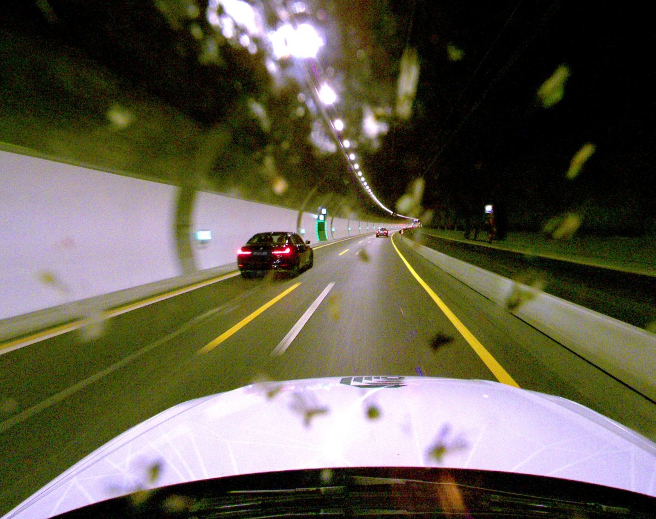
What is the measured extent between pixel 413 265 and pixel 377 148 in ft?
61.4

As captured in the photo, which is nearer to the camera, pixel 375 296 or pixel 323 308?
pixel 323 308

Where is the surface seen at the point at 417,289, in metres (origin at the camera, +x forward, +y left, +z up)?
(9.62, -2.23, -0.71)

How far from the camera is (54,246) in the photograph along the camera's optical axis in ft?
30.3

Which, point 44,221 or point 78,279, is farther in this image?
point 78,279

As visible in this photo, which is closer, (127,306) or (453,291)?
(127,306)

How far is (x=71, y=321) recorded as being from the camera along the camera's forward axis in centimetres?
729

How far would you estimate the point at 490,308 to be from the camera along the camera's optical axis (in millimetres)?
7085

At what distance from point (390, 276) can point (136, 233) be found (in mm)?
7614

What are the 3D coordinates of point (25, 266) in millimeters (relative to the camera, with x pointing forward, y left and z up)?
(8491, 5882, -102)

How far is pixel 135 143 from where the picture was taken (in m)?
10.9

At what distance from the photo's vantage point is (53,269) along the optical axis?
359 inches

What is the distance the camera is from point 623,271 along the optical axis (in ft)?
39.1

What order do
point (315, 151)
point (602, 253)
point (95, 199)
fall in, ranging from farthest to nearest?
point (315, 151)
point (602, 253)
point (95, 199)

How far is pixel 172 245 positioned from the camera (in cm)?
1410

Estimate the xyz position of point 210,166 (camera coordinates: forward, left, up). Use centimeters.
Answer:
(1531, 436, 352)

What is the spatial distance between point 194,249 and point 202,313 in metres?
8.52

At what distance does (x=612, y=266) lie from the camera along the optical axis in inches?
518

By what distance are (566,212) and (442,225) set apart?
4736 centimetres

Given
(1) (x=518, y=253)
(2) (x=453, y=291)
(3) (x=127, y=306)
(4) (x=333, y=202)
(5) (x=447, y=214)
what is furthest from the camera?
(5) (x=447, y=214)

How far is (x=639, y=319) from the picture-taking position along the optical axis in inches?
232

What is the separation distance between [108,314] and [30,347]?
1891mm

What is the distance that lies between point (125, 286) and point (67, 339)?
5456 millimetres
